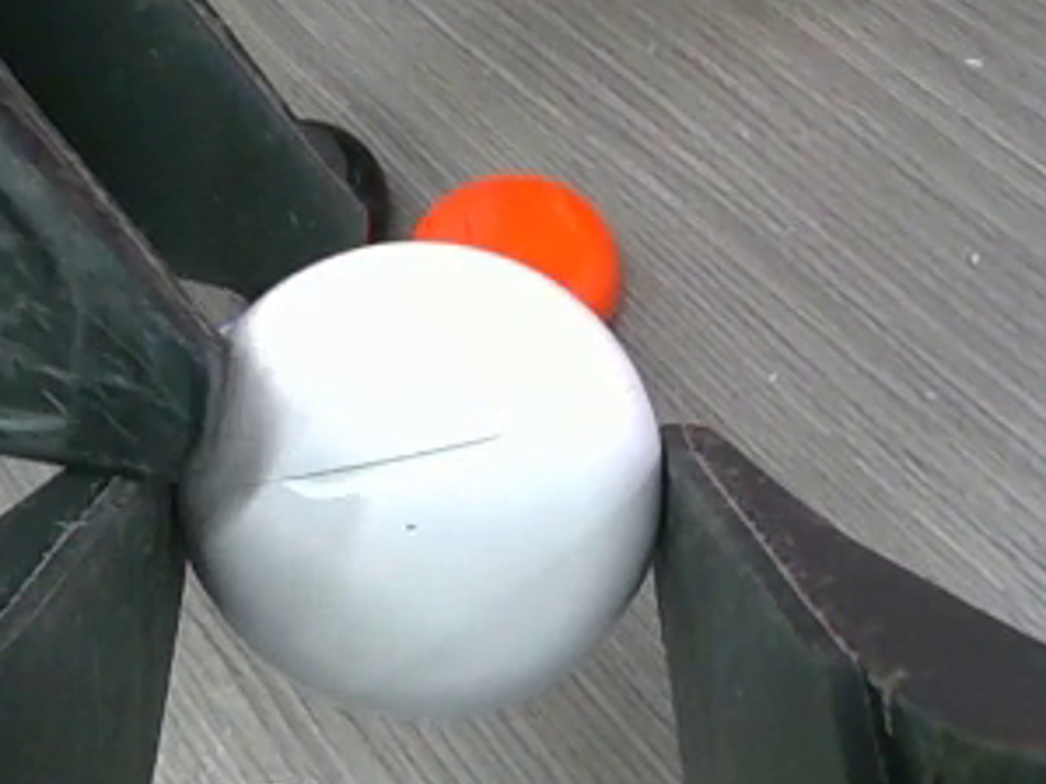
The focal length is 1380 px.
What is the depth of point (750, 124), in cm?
33.3
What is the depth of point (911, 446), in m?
0.287
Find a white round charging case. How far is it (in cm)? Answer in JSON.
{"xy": [428, 470], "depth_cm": 12.7}
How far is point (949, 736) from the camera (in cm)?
6.4
